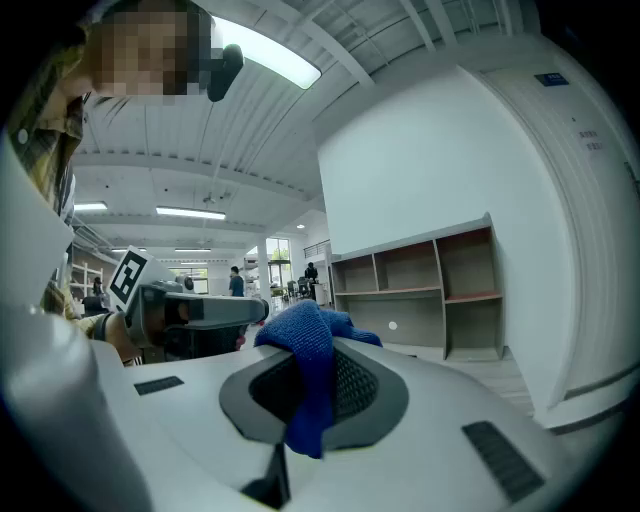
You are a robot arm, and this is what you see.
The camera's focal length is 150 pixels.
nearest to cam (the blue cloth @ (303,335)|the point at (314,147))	The blue cloth @ (303,335)
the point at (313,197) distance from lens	9 feet
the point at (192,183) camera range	6 feet
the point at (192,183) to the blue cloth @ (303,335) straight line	10 feet
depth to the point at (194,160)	5 feet
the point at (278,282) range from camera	14 feet
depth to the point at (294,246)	14 feet
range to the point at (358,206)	3 feet
